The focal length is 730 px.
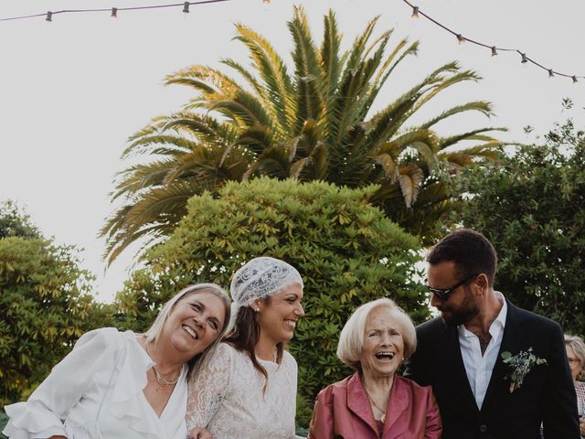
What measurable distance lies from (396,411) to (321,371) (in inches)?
90.1

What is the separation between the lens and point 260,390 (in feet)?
14.3

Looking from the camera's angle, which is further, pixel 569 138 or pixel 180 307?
pixel 569 138

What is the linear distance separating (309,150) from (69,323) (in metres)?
7.11

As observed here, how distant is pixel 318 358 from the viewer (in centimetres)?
664

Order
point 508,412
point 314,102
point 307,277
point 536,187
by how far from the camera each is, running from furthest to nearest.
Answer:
point 314,102, point 536,187, point 307,277, point 508,412

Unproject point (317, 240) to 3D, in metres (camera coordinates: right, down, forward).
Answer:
(0.25, 0.21, 7.09)

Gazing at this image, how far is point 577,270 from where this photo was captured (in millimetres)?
7762

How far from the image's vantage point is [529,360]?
409cm

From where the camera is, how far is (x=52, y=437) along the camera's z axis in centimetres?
368

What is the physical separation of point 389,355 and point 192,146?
11624 mm

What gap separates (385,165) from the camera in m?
13.3

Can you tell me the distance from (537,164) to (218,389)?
5.60 metres

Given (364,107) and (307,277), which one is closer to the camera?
(307,277)

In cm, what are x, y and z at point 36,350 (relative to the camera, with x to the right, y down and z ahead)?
(-260, 133, 736)

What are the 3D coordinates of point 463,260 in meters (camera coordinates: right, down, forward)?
(1.01, 0.24, 4.28)

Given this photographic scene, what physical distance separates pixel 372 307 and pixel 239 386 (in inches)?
38.5

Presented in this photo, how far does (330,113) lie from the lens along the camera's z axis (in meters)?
14.7

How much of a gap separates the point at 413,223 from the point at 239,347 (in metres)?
10.4

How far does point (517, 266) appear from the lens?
25.8 ft

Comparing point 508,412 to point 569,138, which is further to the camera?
point 569,138

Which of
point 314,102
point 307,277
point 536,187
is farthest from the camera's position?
point 314,102

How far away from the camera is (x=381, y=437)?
4.35 m
